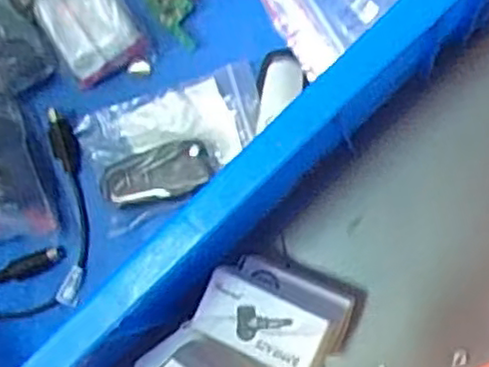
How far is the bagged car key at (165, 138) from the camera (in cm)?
42.0
